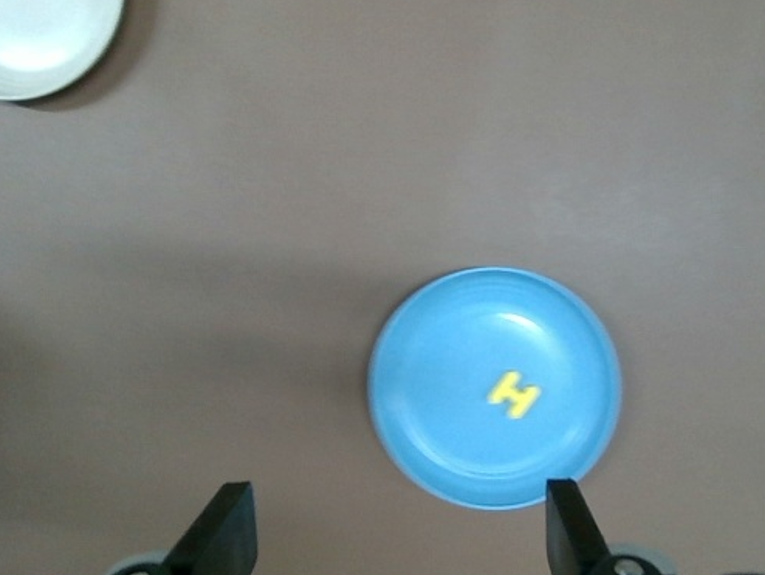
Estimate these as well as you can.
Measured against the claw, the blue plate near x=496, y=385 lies right.
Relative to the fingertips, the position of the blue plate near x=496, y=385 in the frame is higher.
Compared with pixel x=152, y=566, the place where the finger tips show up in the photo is higher.
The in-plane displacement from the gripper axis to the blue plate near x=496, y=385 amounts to 0.060 metres right and 0.066 metres down.
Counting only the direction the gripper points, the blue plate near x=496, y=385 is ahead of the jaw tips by 0.325 metres.
